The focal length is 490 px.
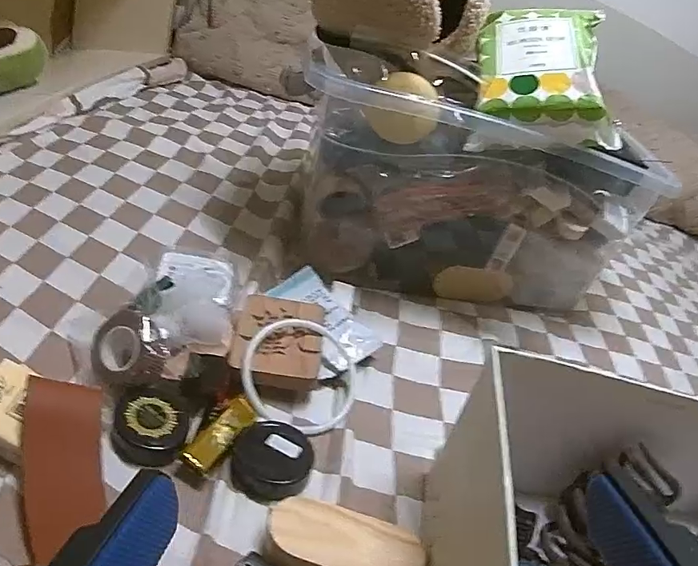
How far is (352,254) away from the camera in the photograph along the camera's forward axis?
0.470 metres

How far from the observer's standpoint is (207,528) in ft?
0.782

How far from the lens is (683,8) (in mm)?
902

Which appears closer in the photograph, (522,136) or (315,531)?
(315,531)

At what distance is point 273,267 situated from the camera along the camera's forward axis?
1.490ft

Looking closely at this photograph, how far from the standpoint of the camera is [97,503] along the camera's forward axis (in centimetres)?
20.8

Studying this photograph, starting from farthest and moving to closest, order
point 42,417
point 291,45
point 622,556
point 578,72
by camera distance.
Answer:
point 291,45, point 578,72, point 42,417, point 622,556

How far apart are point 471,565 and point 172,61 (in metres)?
0.908

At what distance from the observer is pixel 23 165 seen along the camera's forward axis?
0.476m

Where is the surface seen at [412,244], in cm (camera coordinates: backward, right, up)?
(-46.3, 6.0, 3.7)

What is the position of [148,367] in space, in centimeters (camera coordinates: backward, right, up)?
(-28.3, -12.4, -5.0)

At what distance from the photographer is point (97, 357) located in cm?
28.5

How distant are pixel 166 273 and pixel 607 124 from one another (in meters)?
0.388

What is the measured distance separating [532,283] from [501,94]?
21.5cm

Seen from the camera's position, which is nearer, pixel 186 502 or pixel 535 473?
pixel 186 502

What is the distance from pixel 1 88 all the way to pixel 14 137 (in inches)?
5.50

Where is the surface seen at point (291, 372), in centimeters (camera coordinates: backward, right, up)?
(-33.0, -3.9, -6.1)

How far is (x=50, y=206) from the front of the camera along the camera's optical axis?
0.432 meters

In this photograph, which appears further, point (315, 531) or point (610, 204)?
point (610, 204)

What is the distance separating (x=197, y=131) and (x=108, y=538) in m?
0.661

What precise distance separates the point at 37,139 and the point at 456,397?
0.586 m

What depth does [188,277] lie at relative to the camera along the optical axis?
34.3cm

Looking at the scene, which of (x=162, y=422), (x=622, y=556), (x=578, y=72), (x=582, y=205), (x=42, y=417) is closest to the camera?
(x=622, y=556)
